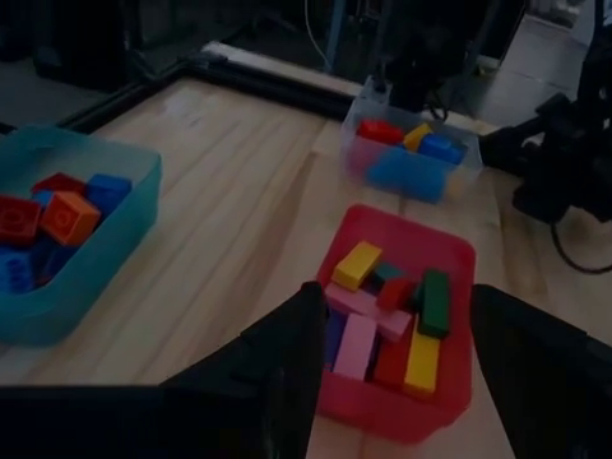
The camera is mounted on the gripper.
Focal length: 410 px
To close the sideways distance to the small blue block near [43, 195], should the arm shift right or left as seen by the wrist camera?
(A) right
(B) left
B

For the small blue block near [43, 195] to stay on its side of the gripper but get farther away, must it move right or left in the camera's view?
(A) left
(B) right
A

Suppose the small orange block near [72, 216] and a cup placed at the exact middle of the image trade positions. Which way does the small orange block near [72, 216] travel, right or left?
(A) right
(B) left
A

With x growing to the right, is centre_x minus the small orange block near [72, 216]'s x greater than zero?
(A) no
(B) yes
B

